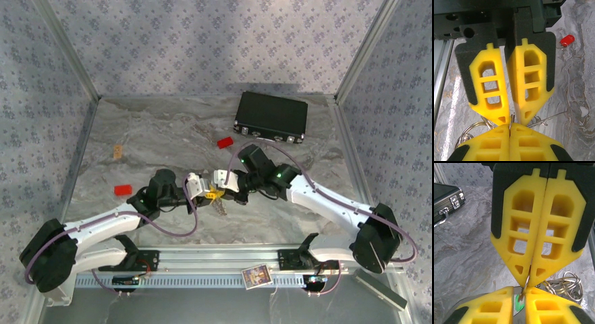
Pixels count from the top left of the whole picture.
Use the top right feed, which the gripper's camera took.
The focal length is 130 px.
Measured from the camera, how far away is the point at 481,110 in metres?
0.087

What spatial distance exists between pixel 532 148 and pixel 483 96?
4.3 centimetres

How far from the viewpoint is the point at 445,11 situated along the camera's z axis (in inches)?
2.70

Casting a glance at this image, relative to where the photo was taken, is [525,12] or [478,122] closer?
[525,12]

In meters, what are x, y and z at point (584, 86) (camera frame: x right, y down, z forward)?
(0.158, 0.013, 0.302)

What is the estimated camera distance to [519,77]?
3.38 inches

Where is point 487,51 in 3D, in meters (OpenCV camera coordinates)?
(-0.016, -0.017, 0.077)

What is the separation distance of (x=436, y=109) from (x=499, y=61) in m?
0.227

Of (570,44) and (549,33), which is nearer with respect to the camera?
(549,33)

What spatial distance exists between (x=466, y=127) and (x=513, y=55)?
0.201 metres

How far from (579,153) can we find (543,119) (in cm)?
8.8

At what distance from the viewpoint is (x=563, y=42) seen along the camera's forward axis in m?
0.336

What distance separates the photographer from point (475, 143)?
6.5 cm

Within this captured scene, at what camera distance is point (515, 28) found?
0.255 ft

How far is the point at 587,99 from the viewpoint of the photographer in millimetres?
290

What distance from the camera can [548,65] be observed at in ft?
0.289

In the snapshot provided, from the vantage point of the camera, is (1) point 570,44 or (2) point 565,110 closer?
(2) point 565,110
